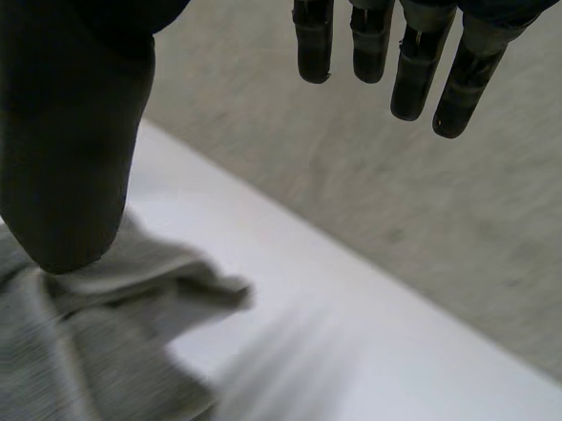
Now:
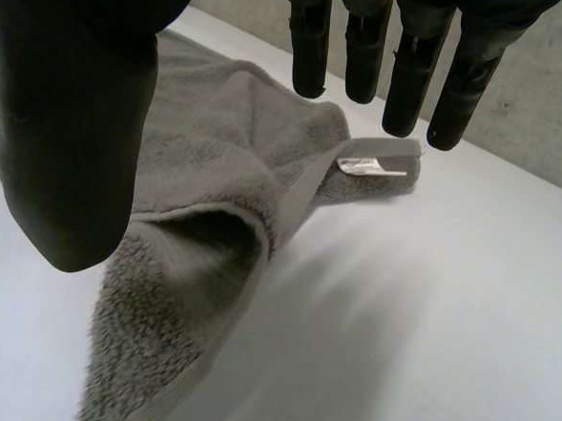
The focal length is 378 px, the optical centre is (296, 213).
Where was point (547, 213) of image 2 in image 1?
[431, 342]
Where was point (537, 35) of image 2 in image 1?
[420, 177]
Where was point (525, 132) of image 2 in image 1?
[413, 258]
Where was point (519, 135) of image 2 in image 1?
[409, 260]
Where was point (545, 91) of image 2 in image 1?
[428, 224]
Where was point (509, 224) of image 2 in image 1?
[396, 359]
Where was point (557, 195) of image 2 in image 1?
[441, 319]
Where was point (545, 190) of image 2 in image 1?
[430, 314]
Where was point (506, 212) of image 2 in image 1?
[395, 344]
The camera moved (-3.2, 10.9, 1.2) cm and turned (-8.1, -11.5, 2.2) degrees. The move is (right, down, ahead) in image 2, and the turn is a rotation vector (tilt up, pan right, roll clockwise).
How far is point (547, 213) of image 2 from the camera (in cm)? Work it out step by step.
In image 1: (431, 342)
Lens distortion: small
Without the rotation = (431, 342) rotated by (8.1, 11.5, -2.2) degrees = (521, 287)
Disparity in y = 287 − 213 = 74 px
Pixels from centre = 287 − 213 = 74 px
Depth = (focal length × move down − pixels from centre × move ahead) / disparity = (378 × 10.9 − 74 × 1.2) / 74 = (4120.2 − 88.8) / 74 = 4031.4 / 74 = 54.5 cm
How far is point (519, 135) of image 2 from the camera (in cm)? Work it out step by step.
In image 1: (409, 260)
Lens distortion: small
Without the rotation = (409, 260) rotated by (8.1, 11.5, -2.2) degrees = (498, 202)
Disparity in y = 202 − 135 = 67 px
Pixels from centre = 202 − 213 = -11 px
Depth = (focal length × move down − pixels from centre × move ahead) / disparity = (378 × 10.9 − (-11) × 1.2) / 67 = (4120.2 − (-13.2)) / 67 = 4133.4 / 67 = 61.7 cm
